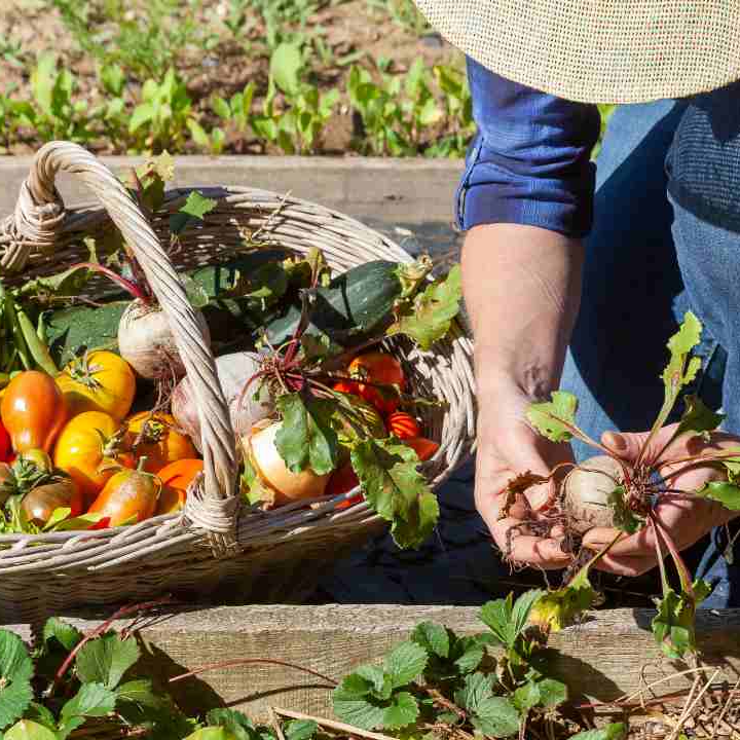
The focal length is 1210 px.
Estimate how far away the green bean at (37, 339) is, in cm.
237.3
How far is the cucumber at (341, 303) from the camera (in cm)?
231.8
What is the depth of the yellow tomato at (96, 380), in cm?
230.5
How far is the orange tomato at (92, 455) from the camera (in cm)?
214.6
